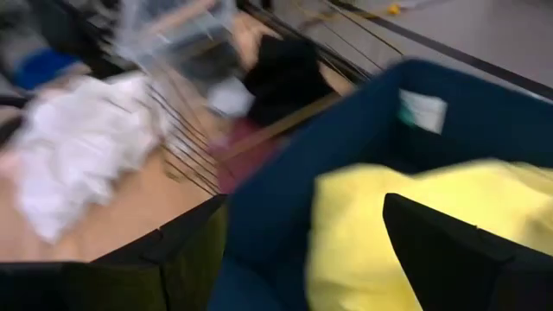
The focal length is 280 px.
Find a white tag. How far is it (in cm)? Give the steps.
Position in the image: (427, 107)
Edges: (403, 108), (444, 116)
Apparent size = √((444 - 403)² + (116 - 108)²) = 42 px
Actual size ≈ 4.4 cm
Depth = focal length · actual size / apparent size = 280 · 4.4 / 42 = 29.3 cm
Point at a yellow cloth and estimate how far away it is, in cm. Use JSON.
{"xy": [348, 272], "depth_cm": 21.7}
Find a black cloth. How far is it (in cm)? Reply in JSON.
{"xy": [285, 81], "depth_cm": 32.5}
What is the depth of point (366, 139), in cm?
32.0
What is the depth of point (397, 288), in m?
0.195
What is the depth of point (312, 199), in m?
0.311
